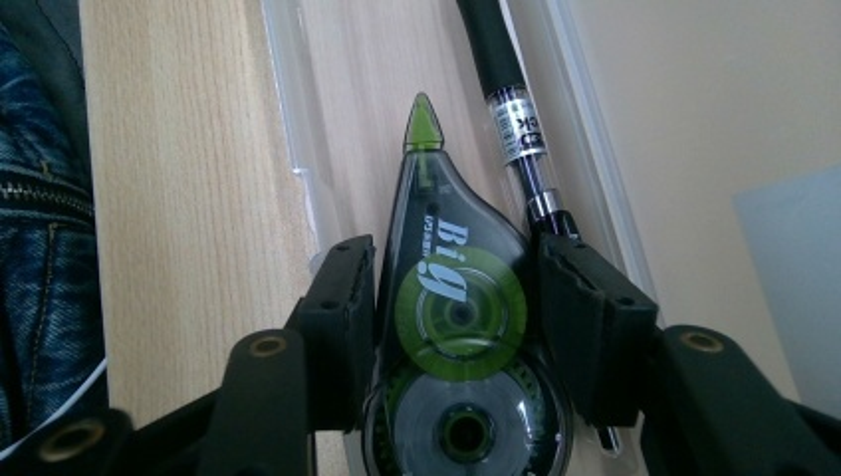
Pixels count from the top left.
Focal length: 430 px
**Question:** Is the tape roll at [459, 308]'s width bigger than 10 millimetres?
**Answer:** Yes.

**Question:** What distance is the tape roll at [459, 308] from the camera at? No need to be exact.
**Answer:** 85 millimetres.

